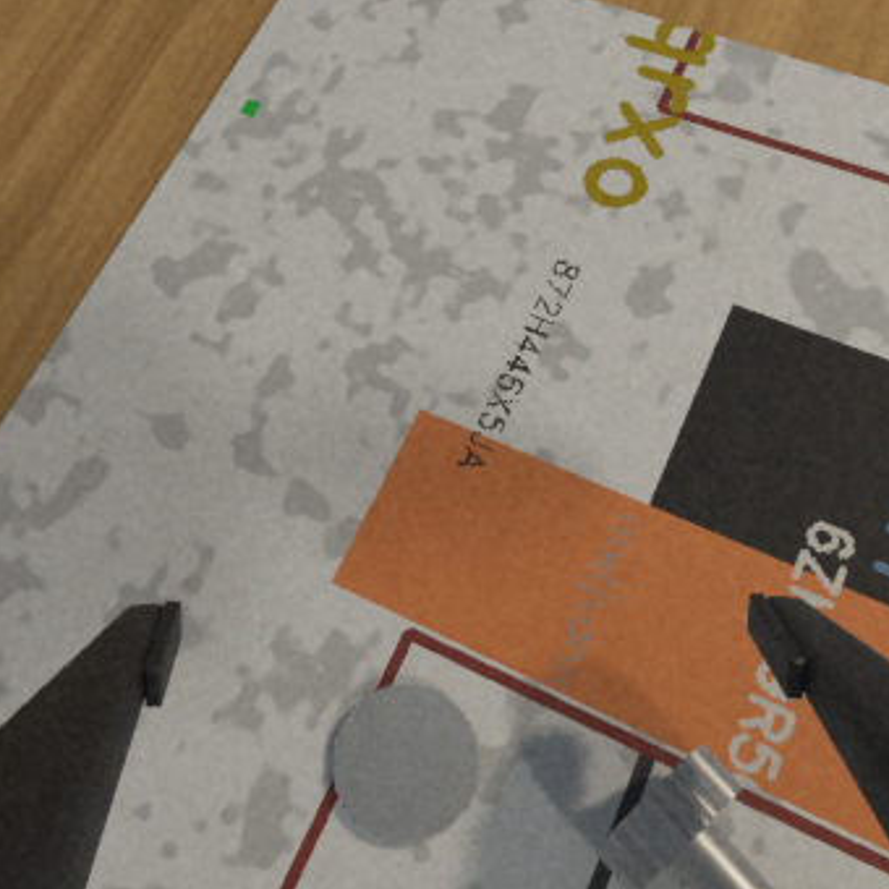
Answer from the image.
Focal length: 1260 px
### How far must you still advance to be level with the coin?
0.02 m

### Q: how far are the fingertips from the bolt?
0.04 m

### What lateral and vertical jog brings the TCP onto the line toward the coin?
left 0.01 m, down 0.03 m

